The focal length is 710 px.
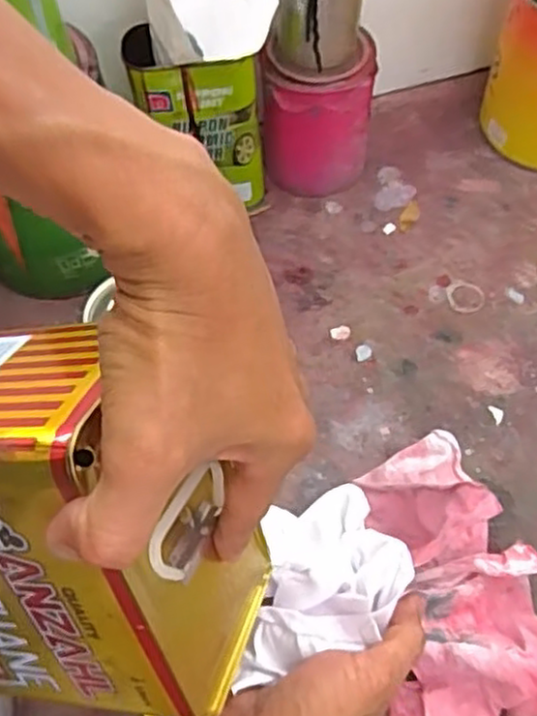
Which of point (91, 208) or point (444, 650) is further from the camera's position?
point (444, 650)

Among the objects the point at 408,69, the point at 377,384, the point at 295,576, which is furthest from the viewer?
the point at 408,69

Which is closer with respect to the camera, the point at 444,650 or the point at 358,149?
the point at 444,650

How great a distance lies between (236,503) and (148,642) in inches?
2.58

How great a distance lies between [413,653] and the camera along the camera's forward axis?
1.225ft

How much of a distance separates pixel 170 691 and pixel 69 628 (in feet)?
0.166

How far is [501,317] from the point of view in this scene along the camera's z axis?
68.7 centimetres

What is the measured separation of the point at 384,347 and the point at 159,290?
1.572 ft

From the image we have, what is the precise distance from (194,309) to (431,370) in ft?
1.534

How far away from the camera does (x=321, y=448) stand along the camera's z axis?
63.2cm

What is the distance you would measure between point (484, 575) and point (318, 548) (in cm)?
18.7

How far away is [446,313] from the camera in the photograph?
2.281 ft

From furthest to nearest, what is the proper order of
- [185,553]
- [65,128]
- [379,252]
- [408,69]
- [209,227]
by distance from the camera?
1. [408,69]
2. [379,252]
3. [185,553]
4. [209,227]
5. [65,128]

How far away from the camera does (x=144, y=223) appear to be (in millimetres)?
213

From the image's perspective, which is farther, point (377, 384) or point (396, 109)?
point (396, 109)

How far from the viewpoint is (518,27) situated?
69.7 cm

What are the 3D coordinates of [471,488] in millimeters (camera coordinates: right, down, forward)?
(147, 95, 511)

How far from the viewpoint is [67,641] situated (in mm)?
295

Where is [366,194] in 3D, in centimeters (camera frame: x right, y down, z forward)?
(10.4, -17.3, 77.6)

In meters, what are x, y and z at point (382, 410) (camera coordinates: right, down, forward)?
(0.104, 0.049, 0.646)

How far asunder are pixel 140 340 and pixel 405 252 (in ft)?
1.815

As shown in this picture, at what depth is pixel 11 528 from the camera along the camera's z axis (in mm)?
264

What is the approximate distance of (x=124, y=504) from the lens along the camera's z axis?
219 mm
